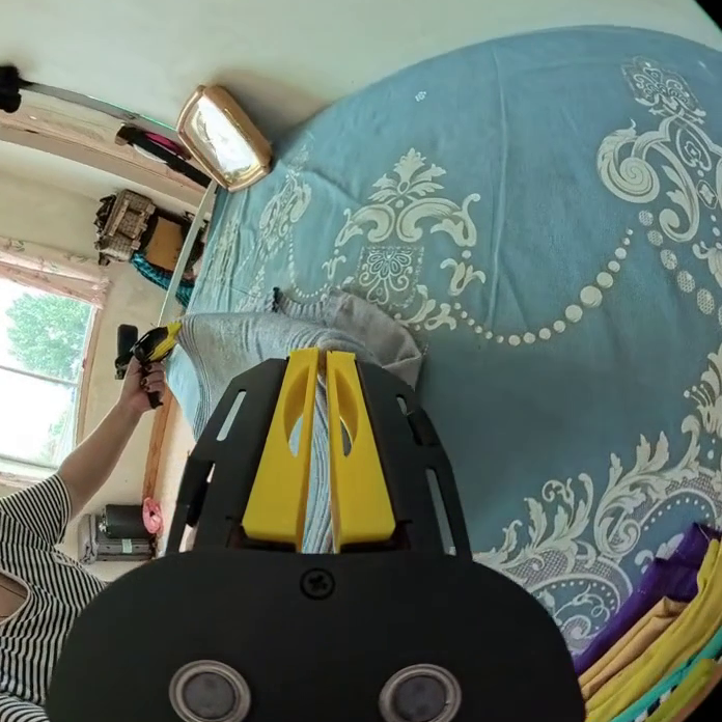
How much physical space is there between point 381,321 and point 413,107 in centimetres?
45.1

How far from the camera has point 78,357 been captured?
8.107 ft

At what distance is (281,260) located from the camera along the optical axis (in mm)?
664

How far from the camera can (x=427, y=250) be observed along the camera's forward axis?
387 millimetres

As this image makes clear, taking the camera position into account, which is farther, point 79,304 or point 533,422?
point 79,304

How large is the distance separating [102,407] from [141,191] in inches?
105.36

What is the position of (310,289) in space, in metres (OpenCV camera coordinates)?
(-0.097, -0.140, 0.554)

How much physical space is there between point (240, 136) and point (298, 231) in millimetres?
521

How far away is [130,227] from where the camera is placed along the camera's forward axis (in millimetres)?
1831

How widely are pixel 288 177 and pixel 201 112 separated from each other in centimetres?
47.5

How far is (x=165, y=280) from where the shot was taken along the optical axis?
2.45m

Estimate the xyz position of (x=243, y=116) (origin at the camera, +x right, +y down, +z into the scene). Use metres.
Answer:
(-0.360, -0.818, 0.709)

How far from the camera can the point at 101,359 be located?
2587 mm

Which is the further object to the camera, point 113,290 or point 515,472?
point 113,290

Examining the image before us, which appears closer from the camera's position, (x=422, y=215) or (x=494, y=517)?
(x=494, y=517)

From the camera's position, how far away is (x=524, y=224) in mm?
295

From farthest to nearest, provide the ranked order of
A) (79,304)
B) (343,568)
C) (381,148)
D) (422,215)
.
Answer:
(79,304) → (381,148) → (422,215) → (343,568)

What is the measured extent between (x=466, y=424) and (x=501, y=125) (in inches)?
16.51

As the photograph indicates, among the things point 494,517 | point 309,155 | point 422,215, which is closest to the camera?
point 494,517

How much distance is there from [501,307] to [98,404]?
13.792ft

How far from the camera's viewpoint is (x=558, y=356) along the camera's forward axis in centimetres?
25.2

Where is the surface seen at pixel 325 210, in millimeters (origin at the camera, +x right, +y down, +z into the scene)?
(-70, -326, 576)

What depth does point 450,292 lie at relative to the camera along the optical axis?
350 mm
